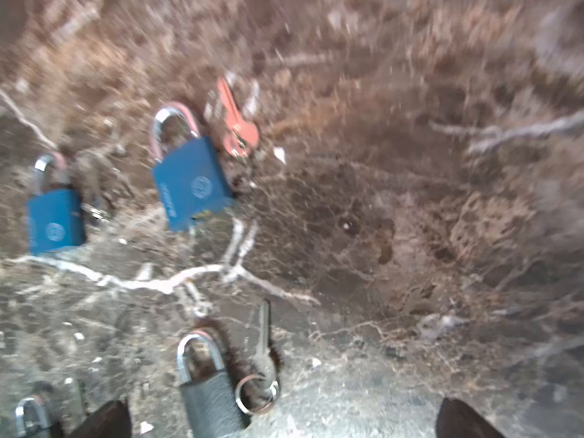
if the hand moves 27 centimetres straight ahead, does it still fall short of the loose key located at x=236, y=118
nope
From this vantage point, how far off is the silver key located at x=263, y=334? A rough figure will do. Write numbers in words.
sixteen centimetres
How far vertically does the loose key located at x=236, y=118 sit from the gripper's forward line, in the gripper's own frame? A rough figure will do. Write numbers in words.
up: six centimetres
Checking alignment with the loose key located at x=236, y=118: does the arm go left or right?
left
Relative to my gripper, is the dark padlock located at x=211, y=399 on the left or the right?
left
